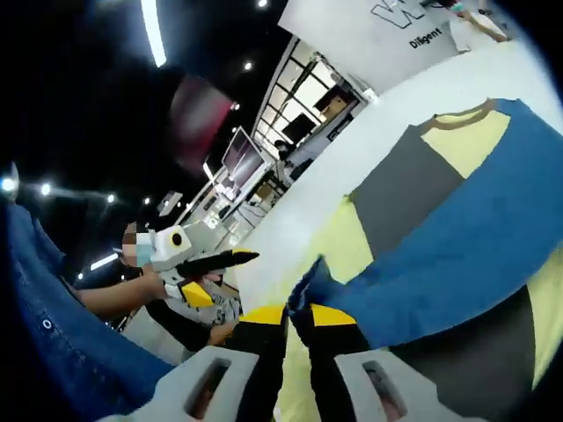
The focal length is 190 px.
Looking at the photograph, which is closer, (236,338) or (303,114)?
(236,338)

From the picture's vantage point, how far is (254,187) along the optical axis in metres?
0.80

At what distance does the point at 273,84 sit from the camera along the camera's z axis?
12.444ft

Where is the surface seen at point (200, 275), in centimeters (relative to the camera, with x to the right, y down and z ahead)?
(-15.8, 10.0, 28.3)

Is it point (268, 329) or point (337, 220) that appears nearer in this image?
point (268, 329)

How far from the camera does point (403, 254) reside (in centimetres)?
13.3

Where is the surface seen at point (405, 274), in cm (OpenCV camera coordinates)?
(8.5, 4.2, 11.5)

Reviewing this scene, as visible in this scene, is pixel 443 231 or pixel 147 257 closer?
pixel 443 231

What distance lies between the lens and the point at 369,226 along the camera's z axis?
0.648ft

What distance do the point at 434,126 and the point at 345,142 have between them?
1.380ft

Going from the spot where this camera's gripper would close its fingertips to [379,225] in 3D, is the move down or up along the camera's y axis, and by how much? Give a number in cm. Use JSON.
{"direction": "up", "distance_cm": 4.7}

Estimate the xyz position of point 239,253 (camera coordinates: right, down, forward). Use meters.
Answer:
(-0.091, 0.064, 0.316)

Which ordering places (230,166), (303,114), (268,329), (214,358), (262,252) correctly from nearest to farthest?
1. (214,358)
2. (268,329)
3. (262,252)
4. (230,166)
5. (303,114)

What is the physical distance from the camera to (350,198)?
0.27 meters

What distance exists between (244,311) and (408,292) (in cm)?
26.5

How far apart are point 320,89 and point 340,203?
407.3 centimetres

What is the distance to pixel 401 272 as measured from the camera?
12.3 cm

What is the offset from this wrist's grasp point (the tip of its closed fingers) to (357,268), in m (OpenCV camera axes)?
(0.054, -0.005, 0.042)

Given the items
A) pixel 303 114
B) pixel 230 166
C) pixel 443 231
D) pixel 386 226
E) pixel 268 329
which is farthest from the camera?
pixel 303 114

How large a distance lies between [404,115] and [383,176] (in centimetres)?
27.1

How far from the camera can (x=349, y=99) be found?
2171 mm

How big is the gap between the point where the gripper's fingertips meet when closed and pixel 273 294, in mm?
144

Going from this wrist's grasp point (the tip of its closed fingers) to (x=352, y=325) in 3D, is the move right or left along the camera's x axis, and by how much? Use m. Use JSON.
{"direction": "right", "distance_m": 0.018}

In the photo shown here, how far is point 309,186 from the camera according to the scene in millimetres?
547

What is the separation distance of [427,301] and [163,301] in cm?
72.4

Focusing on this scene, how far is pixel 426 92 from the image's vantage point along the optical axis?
1.092 feet

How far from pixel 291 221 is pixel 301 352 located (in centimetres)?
32.2
